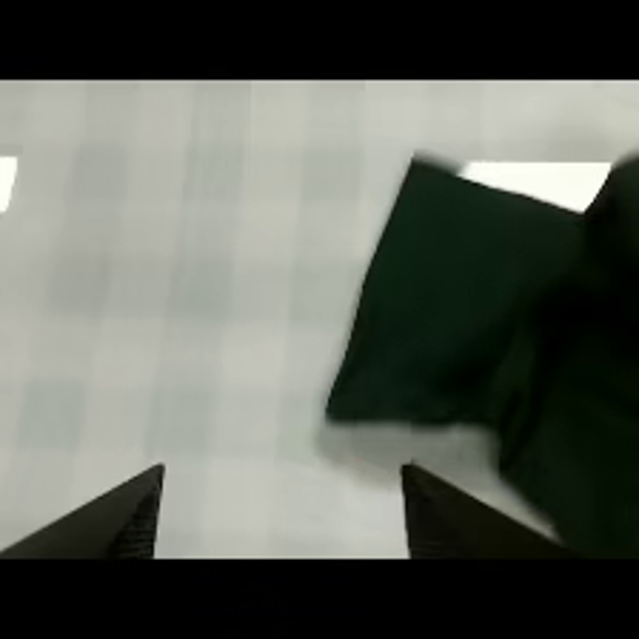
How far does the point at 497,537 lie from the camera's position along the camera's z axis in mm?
141

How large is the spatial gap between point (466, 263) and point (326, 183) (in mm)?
103

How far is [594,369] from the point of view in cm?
37.6

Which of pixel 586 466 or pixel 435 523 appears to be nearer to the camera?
pixel 435 523

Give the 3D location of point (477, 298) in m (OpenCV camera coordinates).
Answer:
(0.120, -0.034, 0.392)

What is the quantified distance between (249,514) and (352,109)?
271mm

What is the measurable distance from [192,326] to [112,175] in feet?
0.403

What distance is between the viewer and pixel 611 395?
0.371 m

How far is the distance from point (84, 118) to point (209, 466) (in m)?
0.256

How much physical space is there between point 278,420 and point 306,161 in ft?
0.568

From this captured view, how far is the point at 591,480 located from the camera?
0.357 metres

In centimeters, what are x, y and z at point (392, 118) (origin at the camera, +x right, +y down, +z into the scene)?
(7.6, -15.6, 43.1)

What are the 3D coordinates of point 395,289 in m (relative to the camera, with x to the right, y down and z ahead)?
(0.072, -0.040, 0.399)

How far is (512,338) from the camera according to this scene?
383 mm

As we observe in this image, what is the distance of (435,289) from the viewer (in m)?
0.396

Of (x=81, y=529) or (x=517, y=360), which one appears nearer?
(x=81, y=529)

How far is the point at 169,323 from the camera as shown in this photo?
40.1cm

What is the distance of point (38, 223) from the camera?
42.7cm

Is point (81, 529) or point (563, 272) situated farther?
point (563, 272)

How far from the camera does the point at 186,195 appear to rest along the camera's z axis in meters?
0.429

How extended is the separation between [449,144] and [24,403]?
312 mm
